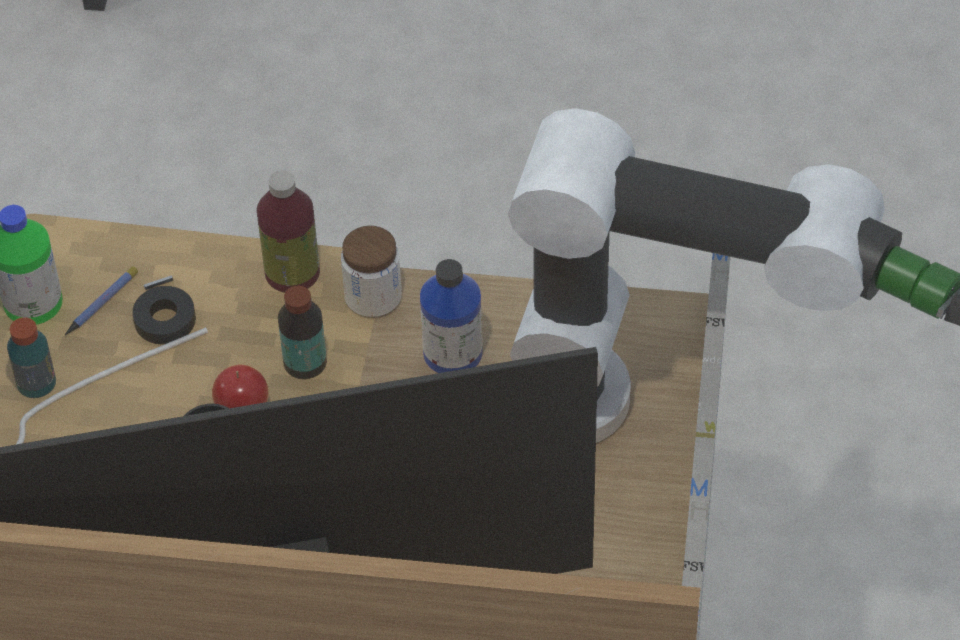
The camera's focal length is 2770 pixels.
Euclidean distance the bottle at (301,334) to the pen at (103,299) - 0.28 metres
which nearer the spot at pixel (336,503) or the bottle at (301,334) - the spot at pixel (336,503)
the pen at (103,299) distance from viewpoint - 3.23 metres
